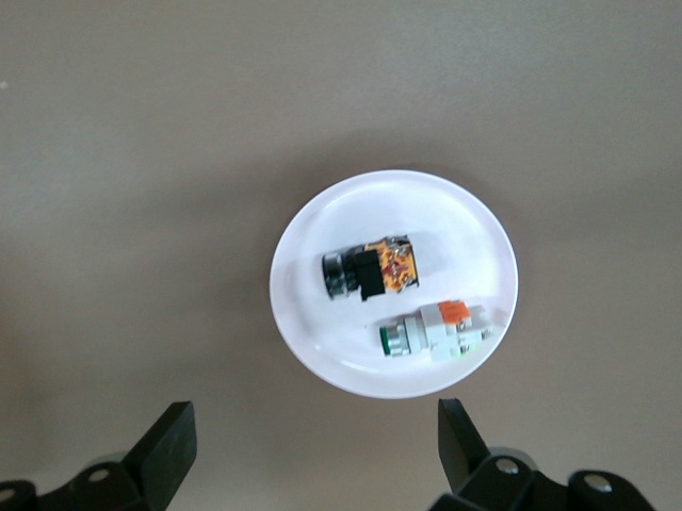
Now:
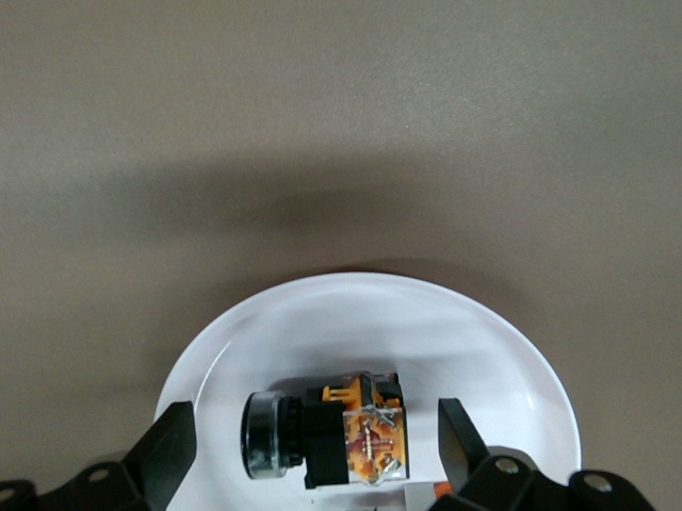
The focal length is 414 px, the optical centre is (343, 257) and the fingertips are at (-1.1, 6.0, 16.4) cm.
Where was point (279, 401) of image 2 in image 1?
[341, 256]
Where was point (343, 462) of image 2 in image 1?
[381, 281]
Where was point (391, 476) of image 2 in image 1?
[409, 286]
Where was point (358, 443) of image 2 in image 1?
[388, 269]
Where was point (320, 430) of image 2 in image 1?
[365, 263]
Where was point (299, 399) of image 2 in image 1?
[352, 252]
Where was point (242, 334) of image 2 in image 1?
[311, 225]
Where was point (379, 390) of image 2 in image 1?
[396, 240]
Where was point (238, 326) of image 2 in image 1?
[309, 219]
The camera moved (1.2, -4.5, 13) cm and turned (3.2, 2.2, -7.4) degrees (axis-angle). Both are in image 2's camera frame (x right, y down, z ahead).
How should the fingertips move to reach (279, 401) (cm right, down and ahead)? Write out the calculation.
Same point in image 1: (341, 256)
Lens distortion: small
Without the rotation = (341, 256) rotated by (-3.2, -2.2, 7.4) degrees = (324, 278)
Shift in y = 278 - 401 = -123 px
Pixels from centre = 278 - 257 = 21 px
Depth = (focal length × move down - pixels from centre × move ahead) / shift = (414 × (-4.5) - 21 × 13) / (-123) = (-1863 - 273) / (-123) = -2136 / (-123) = 17.4 cm
Right of the camera = (x - centre x) × depth / focal length = (279 - 343) × 17.4 / 414 = -2.7 cm
Down from the camera = (y - centre y) × depth / focal length = (401 - 257) × 17.4 / 414 = 6.1 cm
Offset = (right, down, depth) - fingertips = (-2.7, 6.1, 17.4) - (-1.1, 6.0, 16.4) = (-1.6, 0.1, 1.0) cm
Between the fingers? maybe
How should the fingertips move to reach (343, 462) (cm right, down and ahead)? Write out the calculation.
Same point in image 1: (381, 281)
Lens distortion: small
Without the rotation = (381, 281) rotated by (-3.2, -2.2, 7.4) degrees = (360, 308)
Shift in y = 308 - 462 = -154 px
Pixels from centre = 308 - 257 = 51 px
Depth = (focal length × move down - pixels from centre × move ahead) / shift = (414 × (-4.5) - 51 × 13) / (-154) = (-1863 - 663) / (-154) = -2526 / (-154) = 16.4 cm
Right of the camera = (x - centre x) × depth / focal length = (343 - 343) × 16.4 / 414 = 0.0 cm
Down from the camera = (y - centre y) × depth / focal length = (462 - 257) × 16.4 / 414 = 8.1 cm
Offset = (right, down, depth) - fingertips = (0.0, 8.1, 16.4) - (-1.1, 6.0, 16.4) = (1.1, 2.1, 0.0) cm
Between the fingers? no
